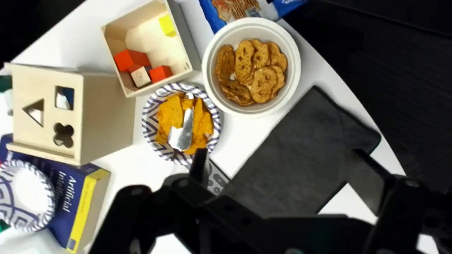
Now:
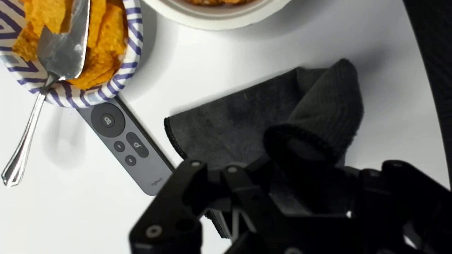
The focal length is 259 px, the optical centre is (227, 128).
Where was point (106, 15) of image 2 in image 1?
[202, 117]
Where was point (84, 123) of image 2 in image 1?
hidden
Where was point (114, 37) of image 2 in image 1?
[206, 126]
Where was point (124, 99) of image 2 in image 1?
[210, 156]
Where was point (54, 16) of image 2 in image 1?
[177, 121]
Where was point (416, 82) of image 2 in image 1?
[367, 122]
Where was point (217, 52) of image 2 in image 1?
[257, 124]
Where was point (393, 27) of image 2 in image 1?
[346, 97]
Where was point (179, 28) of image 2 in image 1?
[236, 115]
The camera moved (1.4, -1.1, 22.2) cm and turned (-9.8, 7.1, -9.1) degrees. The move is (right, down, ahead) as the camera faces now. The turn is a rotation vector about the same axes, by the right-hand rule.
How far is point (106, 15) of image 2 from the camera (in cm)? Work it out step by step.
Match in image 1: (202, 117)
Lens distortion: small
Corrected for the turn = (202, 117) rotated by (9.8, -7.1, 9.1) degrees = (174, 65)
Shift in x = 174 - 106 = 68 px
Pixels from centre = 174 - 227 = -53 px
Depth = (focal length * move right - pixels from centre * move ahead) / shift = (259 * 1.4 - (-53) * 22.2) / 68 = (362.6 - (-1176.6)) / 68 = 1539.2 / 68 = 22.6 cm
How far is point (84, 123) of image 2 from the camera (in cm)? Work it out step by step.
Match in image 1: hidden, so can't triangulate
Depth ≈ 29.5 cm
